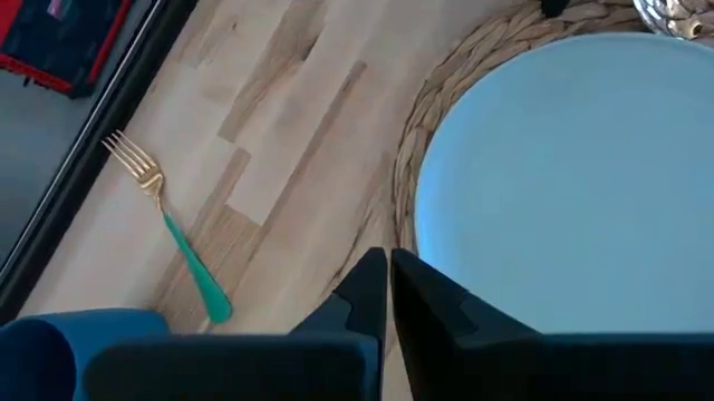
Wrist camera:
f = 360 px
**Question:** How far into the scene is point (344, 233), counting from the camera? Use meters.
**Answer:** Around 0.311 m.

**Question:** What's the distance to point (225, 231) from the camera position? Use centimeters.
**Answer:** 33.1 cm or so.

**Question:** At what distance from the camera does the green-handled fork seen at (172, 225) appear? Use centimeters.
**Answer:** It's roughly 34.1 cm from the lens.

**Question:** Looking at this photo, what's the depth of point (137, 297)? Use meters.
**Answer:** 0.340 m.

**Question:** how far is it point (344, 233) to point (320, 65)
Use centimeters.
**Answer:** My estimate is 15.7 cm.

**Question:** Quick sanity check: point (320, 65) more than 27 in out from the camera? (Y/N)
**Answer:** N

